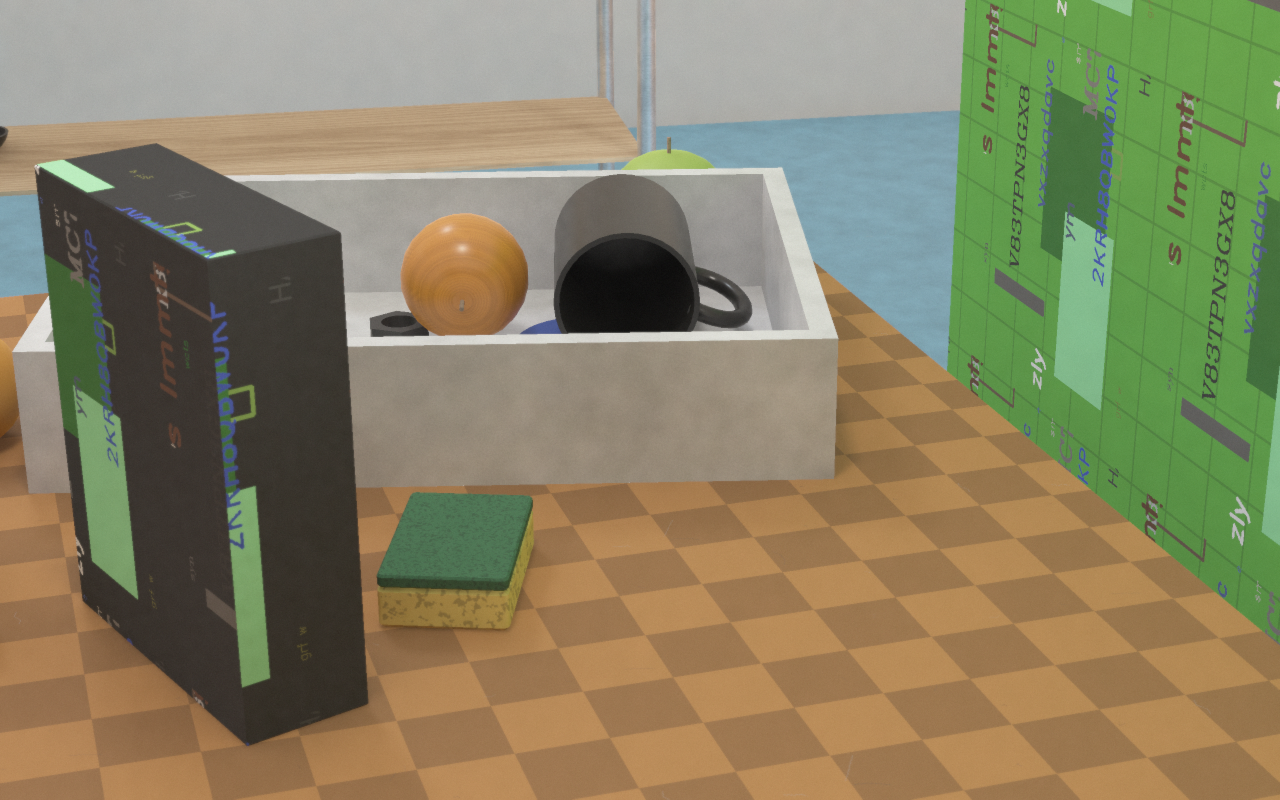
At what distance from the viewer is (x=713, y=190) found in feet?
4.45

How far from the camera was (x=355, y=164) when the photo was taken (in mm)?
2453

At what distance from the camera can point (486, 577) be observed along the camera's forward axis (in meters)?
0.96

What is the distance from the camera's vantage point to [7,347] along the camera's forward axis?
1152 mm

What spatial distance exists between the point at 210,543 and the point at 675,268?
0.52 meters

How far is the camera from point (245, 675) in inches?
34.18

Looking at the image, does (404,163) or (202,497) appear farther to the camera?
(404,163)

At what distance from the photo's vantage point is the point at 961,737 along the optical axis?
88.3 centimetres

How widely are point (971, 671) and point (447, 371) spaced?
0.31m

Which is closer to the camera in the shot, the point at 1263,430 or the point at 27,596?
the point at 27,596

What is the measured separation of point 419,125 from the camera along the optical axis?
8.543 ft

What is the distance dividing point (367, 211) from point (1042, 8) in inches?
17.44

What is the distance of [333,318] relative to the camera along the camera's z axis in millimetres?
843

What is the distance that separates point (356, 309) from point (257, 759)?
514 millimetres

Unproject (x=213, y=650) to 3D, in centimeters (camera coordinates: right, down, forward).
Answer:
(-16.9, 9.9, 88.4)

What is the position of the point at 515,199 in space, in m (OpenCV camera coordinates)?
(-0.076, -0.122, 1.355)

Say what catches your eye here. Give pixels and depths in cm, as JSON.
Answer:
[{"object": "box", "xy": [209, 432], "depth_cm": 83.7}, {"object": "mug", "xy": [631, 267], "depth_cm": 133.0}]

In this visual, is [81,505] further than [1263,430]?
No
